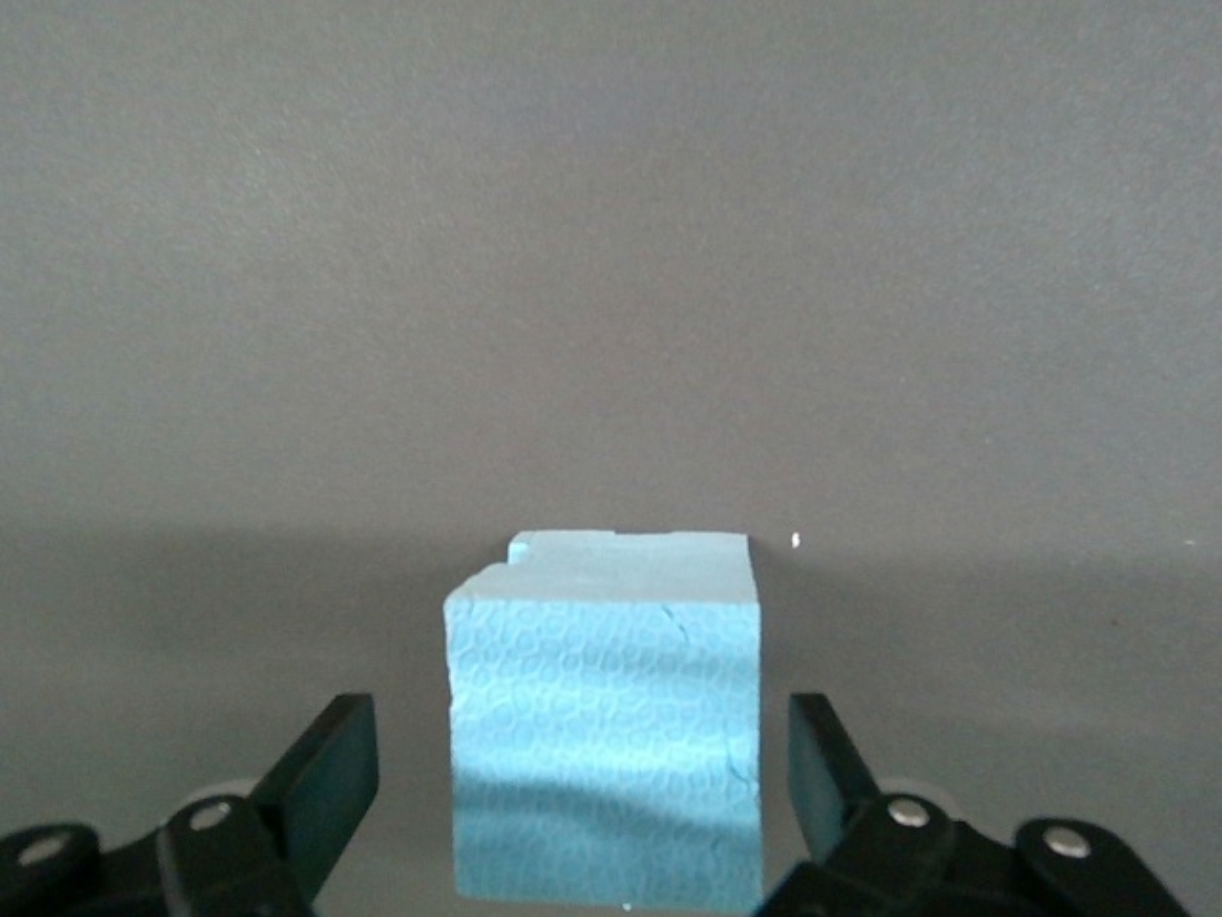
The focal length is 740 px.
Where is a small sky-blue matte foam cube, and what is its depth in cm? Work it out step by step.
Pixel: (602, 738)
Opposite edges: (450, 724), (759, 722)
Apparent span = √((759 - 450)² + (724 - 722)²) = 309 px
Physical span ≈ 5.6 cm
Distance from the camera = focal length · physical span / apparent span = 740 · 5.6 / 309 = 13.4 cm
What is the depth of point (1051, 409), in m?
0.18
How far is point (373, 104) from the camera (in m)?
0.19
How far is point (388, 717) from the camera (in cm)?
20.4
